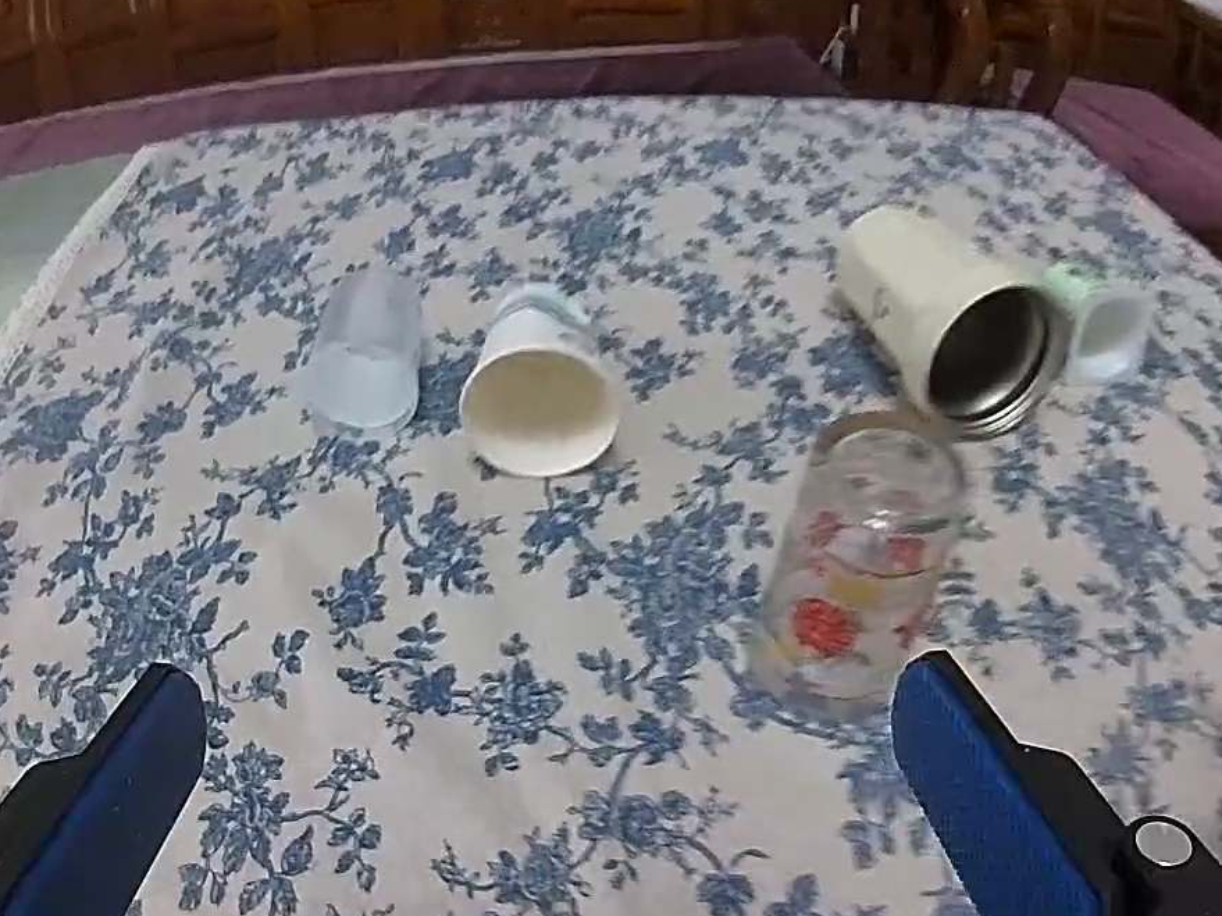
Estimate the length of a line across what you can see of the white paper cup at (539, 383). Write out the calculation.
True span ~ 6.8 cm
Edges: (479, 359), (618, 416)
Apparent span = sqrt((618 - 479)**2 + (416 - 359)**2) = 150 px
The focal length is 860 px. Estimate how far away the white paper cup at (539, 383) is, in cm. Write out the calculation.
Depth = focal length * true span / apparent span = 860 * 6.8 / 150 = 39.0 cm
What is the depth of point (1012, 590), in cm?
33.6
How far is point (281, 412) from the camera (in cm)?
44.3
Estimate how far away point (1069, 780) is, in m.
0.077
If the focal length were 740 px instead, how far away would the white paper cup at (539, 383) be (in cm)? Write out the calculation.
Depth = focal length * true span / apparent span = 740 * 6.8 / 150 = 33.5 cm
